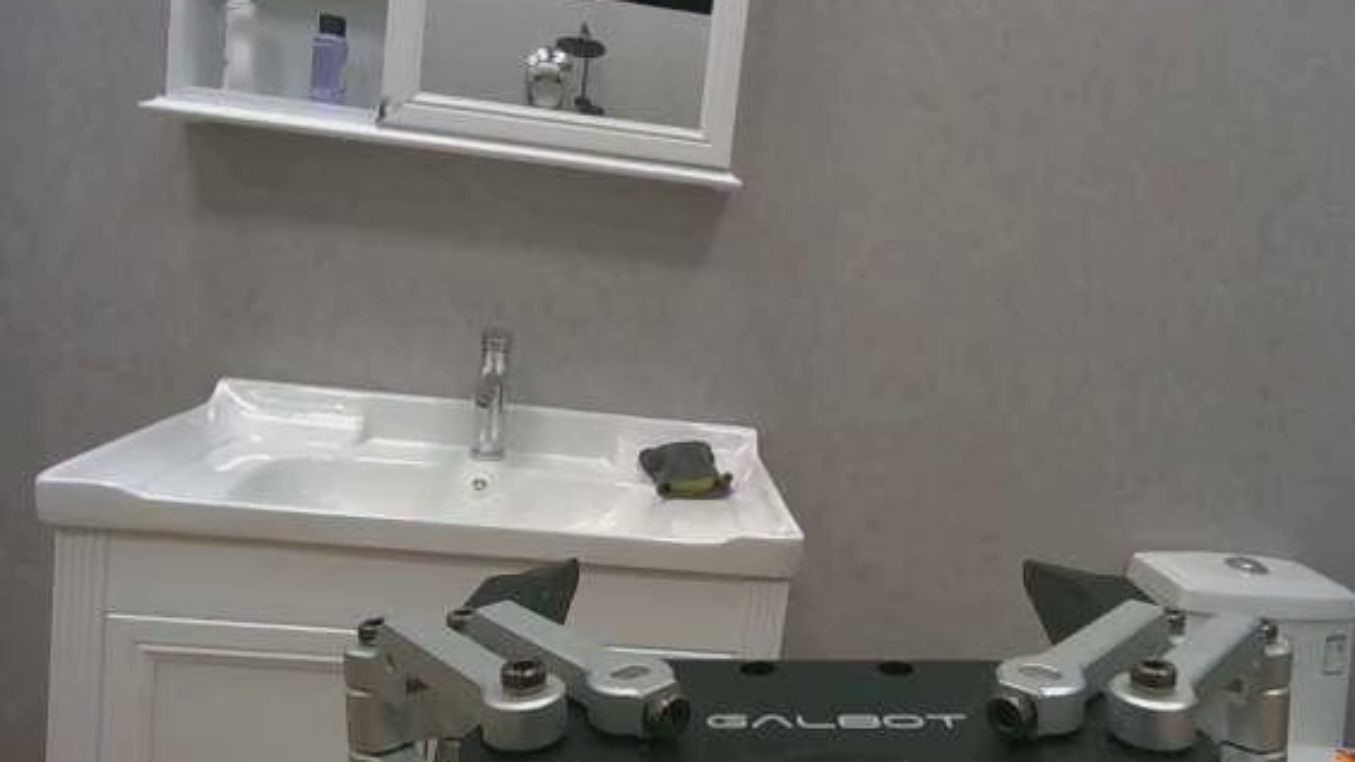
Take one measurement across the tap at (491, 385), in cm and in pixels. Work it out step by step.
Actual size ≈ 18.0 cm
Opposite edges: (488, 458), (494, 331)
Size in pixels = sqrt((494 - 488)^2 + (458 - 331)^2) = 127 px
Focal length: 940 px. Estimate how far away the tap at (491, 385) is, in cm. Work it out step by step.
Depth = focal length * actual size / size in pixels = 940 * 18.0 / 127 = 133.2 cm
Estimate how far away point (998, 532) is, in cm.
148.3
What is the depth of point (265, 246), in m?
1.297
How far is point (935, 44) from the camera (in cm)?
136.6
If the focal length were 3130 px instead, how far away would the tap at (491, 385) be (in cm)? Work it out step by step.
Depth = focal length * actual size / size in pixels = 3130 * 18.0 / 127 = 443.6 cm
